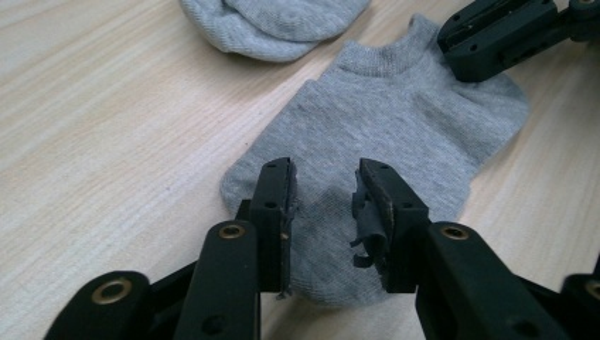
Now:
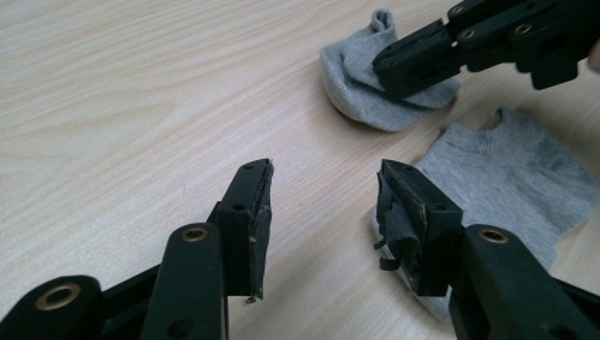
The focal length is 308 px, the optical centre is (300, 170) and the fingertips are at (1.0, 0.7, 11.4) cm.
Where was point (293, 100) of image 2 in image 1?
[152, 40]
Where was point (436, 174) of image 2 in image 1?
[316, 110]
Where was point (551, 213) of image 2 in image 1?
[465, 141]
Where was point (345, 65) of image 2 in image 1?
out of view
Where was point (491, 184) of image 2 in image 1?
[392, 114]
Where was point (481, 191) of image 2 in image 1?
[379, 125]
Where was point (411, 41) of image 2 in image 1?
out of view
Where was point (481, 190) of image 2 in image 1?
[379, 123]
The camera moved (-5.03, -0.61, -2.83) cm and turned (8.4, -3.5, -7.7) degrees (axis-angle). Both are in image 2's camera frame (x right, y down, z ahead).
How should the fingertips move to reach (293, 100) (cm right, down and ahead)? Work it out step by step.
In image 1: (152, 40)
Lens distortion: small
With the camera's turn undone = (152, 40) rotated by (-8.4, 3.5, 7.7) degrees = (196, 77)
Parallax in x = 196 - 293 = -97 px
Pixels from centre = 196 - 300 = -104 px
Depth = (focal length * move right - pixels from centre * move ahead) / parallax = (308 * (-5.03) - (-104) * (-2.83)) / (-97) = (-1549.24 - 294.32) / (-97) = -1843.56 / (-97) = 19.0 cm
Right of the camera = (x - centre x) * depth / focal length = (293 - 300) * 19.0 / 308 = -0.4 cm
Down from the camera = (y - centre y) * depth / focal length = (100 - 170) * 19.0 / 308 = -4.3 cm
From the fingertips = (right, down, depth) - fingertips = (-0.4, -4.3, 19.0) - (1.0, 0.7, 11.4) = (-1.4, -5.0, 7.6) cm
Would closing now pinch that exact spot? no
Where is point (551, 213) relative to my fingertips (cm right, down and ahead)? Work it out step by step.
In image 1: (465, 141)
Lens distortion: small
With the camera's turn undone = (465, 141) rotated by (-8.4, 3.5, 7.7) degrees = (490, 210)
Parallax in x = 490 - 551 = -61 px
Pixels from centre = 490 - 300 = 190 px
Depth = (focal length * move right - pixels from centre * move ahead) / parallax = (308 * (-5.03) - 190 * (-2.83)) / (-61) = (-1549.24 - (-537.7)) / (-61) = -1011.54 / (-61) = 16.6 cm
Right of the camera: about 13.7 cm
Down from the camera: about 2.3 cm
From the fingertips = (right, down, depth) - fingertips = (13.7, 2.3, 16.6) - (1.0, 0.7, 11.4) = (12.7, 1.6, 5.2) cm
Would closing now pinch that exact spot? no
